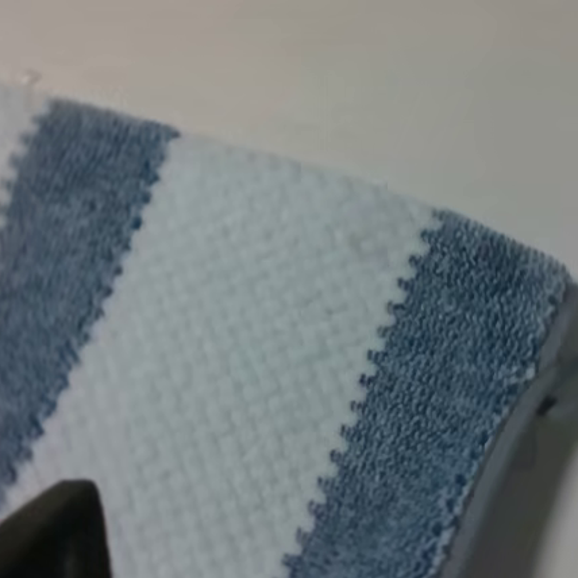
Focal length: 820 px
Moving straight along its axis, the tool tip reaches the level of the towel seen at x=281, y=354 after one hundred thirty-eight millimetres.
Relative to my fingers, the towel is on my left.
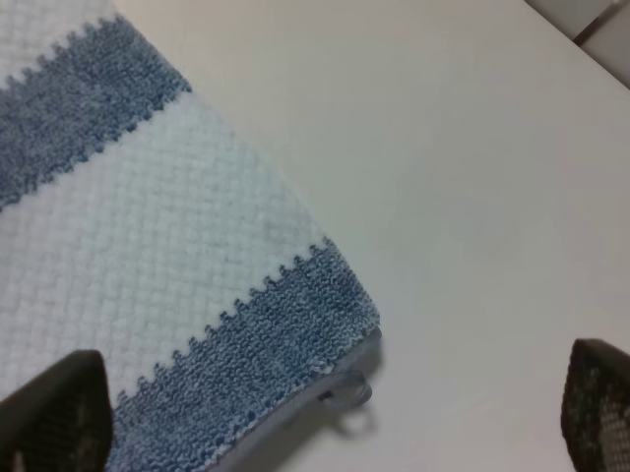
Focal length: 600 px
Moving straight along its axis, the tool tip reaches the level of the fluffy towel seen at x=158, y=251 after one hundred thirty-eight millimetres.
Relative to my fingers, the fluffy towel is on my left.
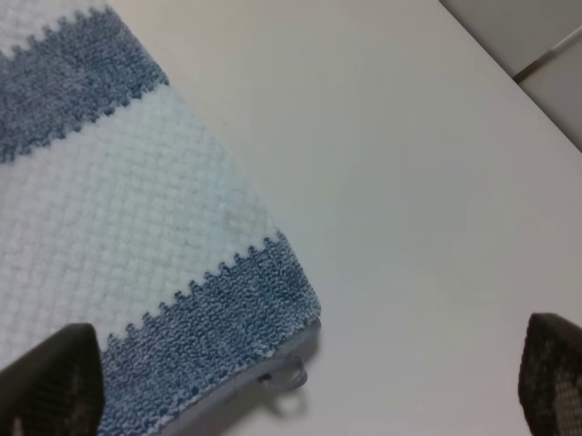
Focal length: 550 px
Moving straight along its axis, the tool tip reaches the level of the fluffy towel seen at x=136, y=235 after one hundred thirty-seven millimetres.
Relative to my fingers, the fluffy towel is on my left.
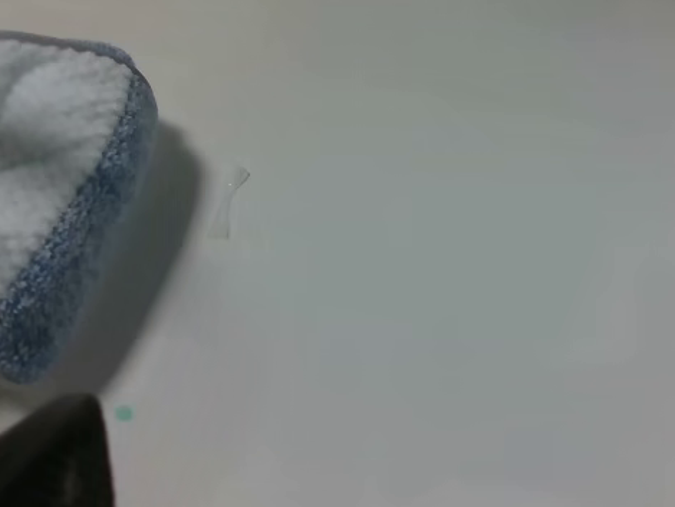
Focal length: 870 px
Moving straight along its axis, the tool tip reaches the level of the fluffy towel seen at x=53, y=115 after three hundred one millimetres.
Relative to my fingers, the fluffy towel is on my left.
